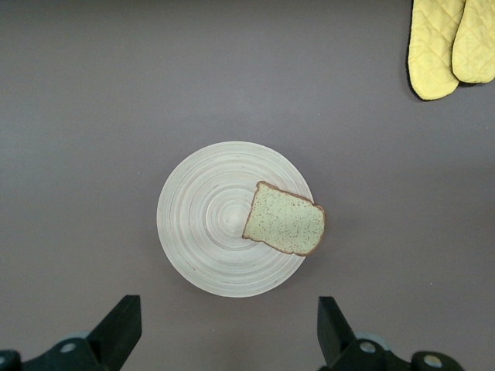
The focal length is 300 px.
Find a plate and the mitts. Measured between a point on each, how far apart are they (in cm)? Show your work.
Plate: pixel (205, 232), depth ≈ 59.7 cm
Mitts: pixel (448, 42), depth ≈ 56.0 cm
Gap across the image ≈ 58.8 cm
Depth gap = 59.7 - 56.0 = 3.7 cm
Distance = √(gap across the image² + depth gap²) = √(58.8² + 3.7²) = 58.9 cm
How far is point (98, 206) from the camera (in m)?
0.60
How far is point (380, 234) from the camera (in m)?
0.60
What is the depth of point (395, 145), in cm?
58.1
